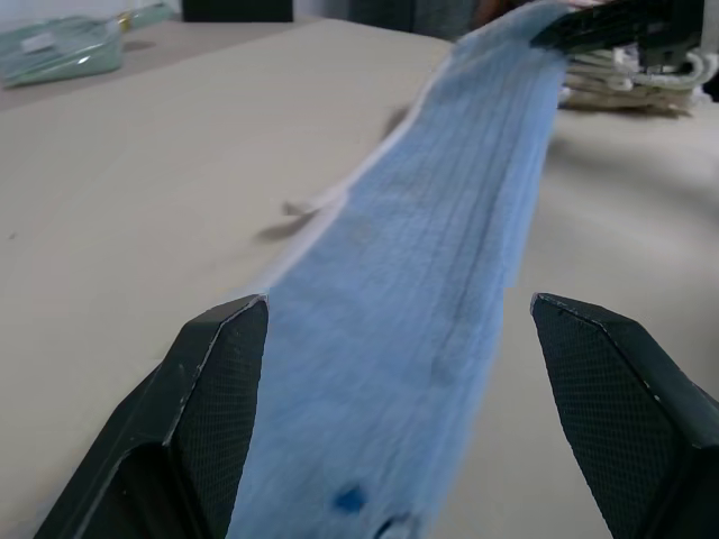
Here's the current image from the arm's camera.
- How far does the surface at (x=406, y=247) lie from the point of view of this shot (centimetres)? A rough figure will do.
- 23 centimetres
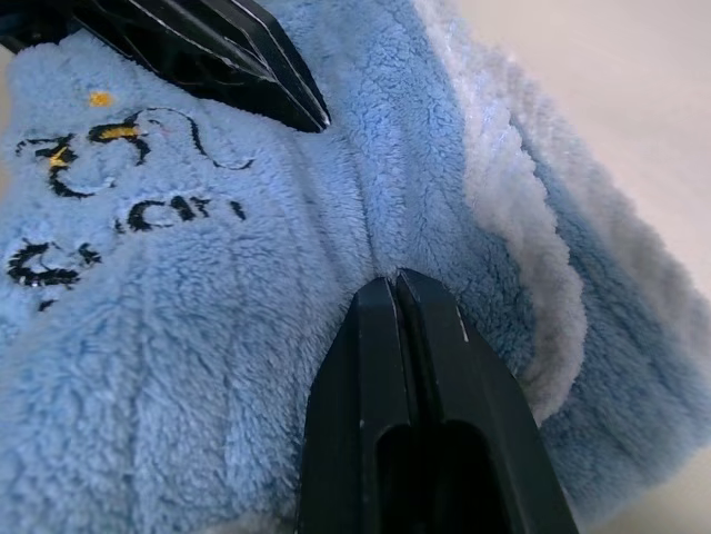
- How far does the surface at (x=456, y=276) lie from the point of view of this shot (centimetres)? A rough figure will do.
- 9 centimetres
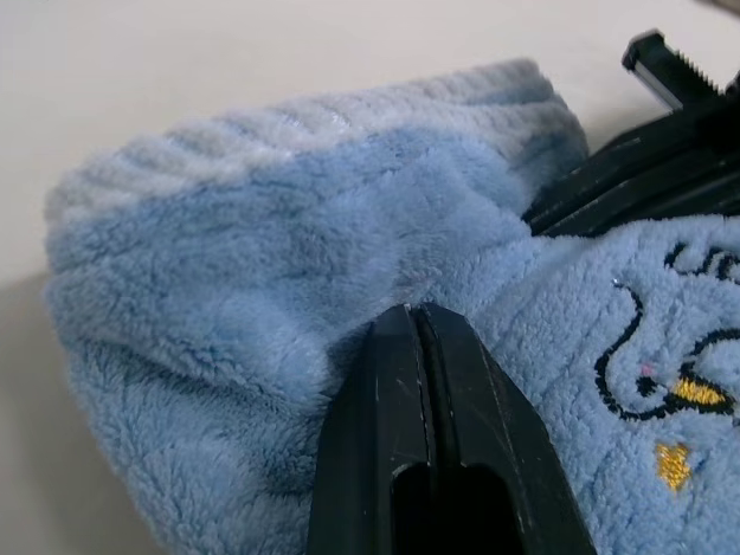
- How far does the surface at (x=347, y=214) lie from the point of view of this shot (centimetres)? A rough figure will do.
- 9 centimetres
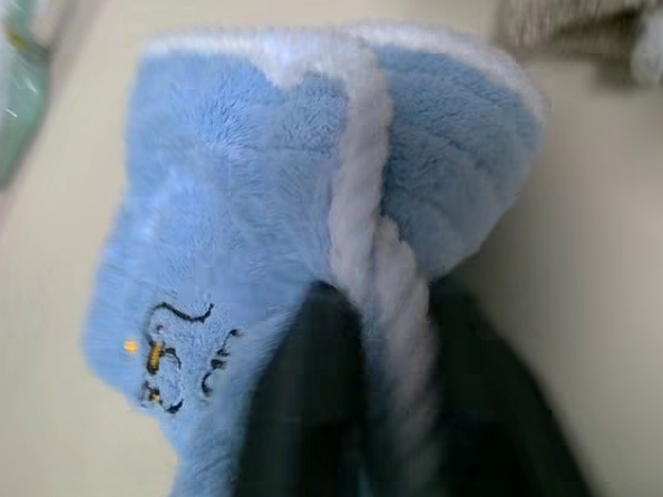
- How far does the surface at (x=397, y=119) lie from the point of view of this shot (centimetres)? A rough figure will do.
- 9 centimetres
